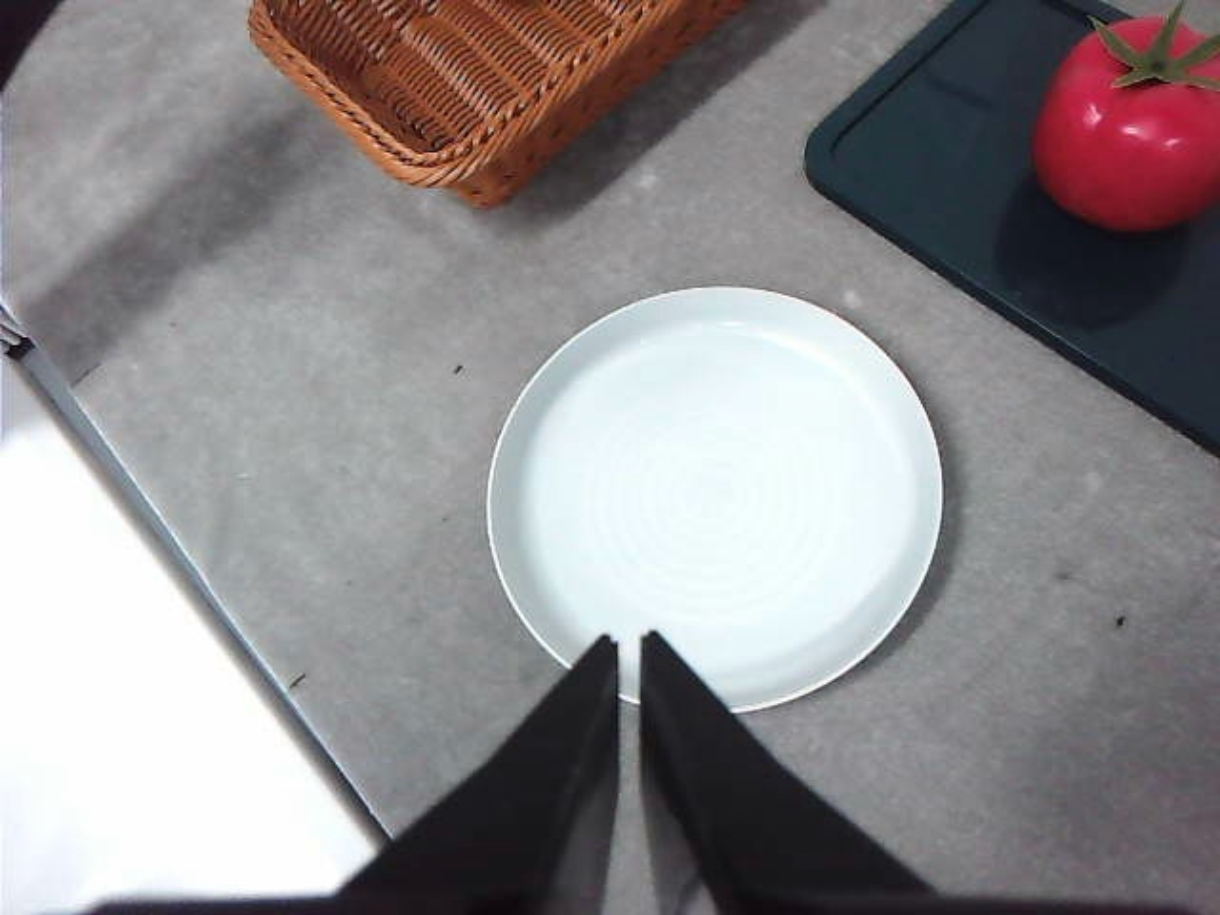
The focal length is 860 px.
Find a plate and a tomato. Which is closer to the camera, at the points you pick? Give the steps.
Plate: pixel (713, 481), depth ~ 36.6 cm
Tomato: pixel (1129, 151), depth ~ 32.5 cm
Compare the depths: 32.5 < 36.6
Answer: tomato
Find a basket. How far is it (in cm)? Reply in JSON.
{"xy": [460, 94], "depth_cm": 47.8}
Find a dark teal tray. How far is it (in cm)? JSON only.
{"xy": [921, 153], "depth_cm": 40.9}
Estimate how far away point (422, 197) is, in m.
0.47
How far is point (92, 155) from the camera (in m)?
0.53
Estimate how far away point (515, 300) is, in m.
0.43
